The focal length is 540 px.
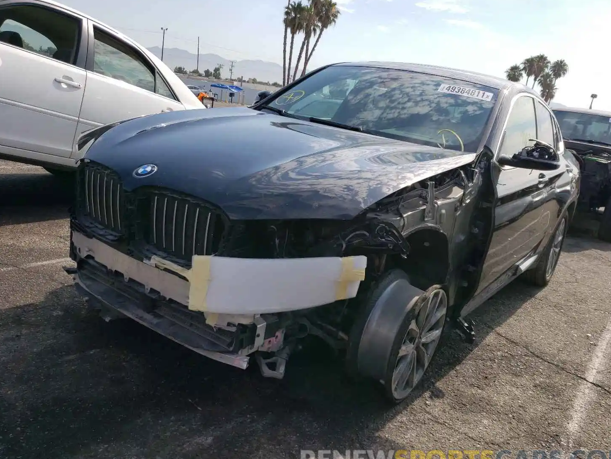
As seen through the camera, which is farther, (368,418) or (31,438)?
(368,418)

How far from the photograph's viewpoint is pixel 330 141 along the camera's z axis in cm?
296

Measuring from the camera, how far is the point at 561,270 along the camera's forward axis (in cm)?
637

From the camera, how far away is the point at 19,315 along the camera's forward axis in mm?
3256

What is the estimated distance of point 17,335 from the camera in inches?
119

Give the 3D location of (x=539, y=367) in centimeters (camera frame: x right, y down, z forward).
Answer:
(160, 95, 370)

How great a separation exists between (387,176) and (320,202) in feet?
1.32

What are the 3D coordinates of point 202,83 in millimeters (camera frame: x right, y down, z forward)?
(-11370, -16172, 60468)

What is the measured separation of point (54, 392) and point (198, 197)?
1.19 meters

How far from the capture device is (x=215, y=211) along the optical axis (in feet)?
7.50

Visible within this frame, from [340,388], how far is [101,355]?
51.4 inches

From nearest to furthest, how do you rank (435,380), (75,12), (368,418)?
(368,418) → (435,380) → (75,12)

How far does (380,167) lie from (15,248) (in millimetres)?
3220

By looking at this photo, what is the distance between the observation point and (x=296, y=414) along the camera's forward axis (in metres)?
2.69

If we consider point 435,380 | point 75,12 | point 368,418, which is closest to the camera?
point 368,418

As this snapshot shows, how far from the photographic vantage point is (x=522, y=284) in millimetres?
5536

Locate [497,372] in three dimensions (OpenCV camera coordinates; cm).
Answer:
(125, 93, 351)

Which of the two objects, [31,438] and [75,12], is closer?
[31,438]

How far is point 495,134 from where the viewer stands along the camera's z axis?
3.38 meters

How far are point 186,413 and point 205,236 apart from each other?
87cm

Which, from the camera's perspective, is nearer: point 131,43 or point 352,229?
point 352,229

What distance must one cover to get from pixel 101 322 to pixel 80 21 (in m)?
3.20

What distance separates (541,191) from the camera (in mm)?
4144
